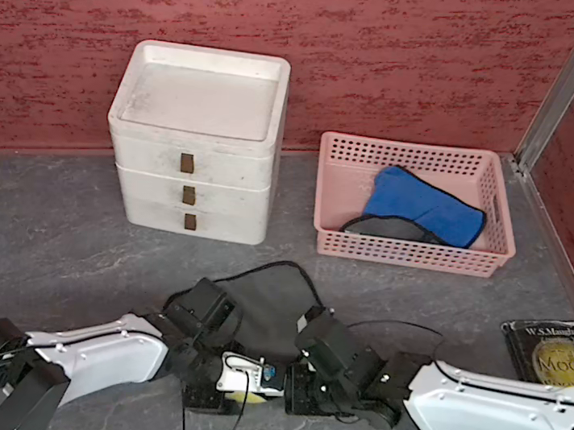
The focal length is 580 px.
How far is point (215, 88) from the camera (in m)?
1.00
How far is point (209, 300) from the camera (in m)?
0.74
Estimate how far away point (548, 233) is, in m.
1.17
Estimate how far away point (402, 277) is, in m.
1.07
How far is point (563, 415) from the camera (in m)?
0.49
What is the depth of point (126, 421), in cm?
87.9
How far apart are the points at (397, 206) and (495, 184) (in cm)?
18.1
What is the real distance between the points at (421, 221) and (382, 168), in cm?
15.1
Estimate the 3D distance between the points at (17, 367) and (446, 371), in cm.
42.3
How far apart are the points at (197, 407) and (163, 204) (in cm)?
37.8
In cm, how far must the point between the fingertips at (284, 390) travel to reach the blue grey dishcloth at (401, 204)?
46.3
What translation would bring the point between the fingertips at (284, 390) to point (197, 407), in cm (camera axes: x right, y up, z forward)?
-12.8, 0.3, -8.3
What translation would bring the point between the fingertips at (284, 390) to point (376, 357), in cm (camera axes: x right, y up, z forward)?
8.9, 9.7, -18.4
